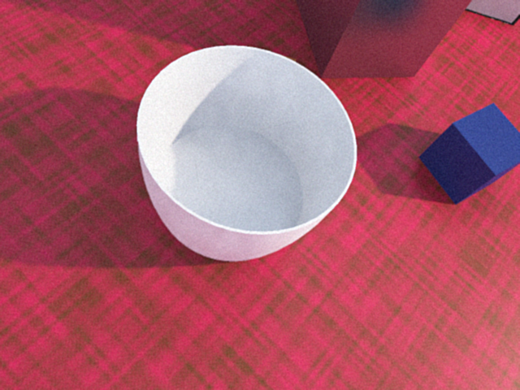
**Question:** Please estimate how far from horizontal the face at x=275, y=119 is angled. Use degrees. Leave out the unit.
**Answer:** 78

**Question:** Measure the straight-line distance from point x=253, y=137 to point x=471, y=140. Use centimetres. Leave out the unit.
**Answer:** 15.0

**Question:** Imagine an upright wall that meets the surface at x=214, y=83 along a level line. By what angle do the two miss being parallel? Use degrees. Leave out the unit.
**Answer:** 7

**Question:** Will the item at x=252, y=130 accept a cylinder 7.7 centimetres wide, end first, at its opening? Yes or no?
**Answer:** Yes.

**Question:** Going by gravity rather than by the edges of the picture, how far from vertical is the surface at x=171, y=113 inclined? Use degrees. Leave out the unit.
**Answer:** 9

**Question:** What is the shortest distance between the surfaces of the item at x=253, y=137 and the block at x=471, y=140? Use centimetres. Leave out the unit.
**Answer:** 9.6

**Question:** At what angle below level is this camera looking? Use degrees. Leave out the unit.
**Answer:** 60

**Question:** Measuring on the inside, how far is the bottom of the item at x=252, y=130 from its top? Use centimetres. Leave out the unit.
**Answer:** 6.6

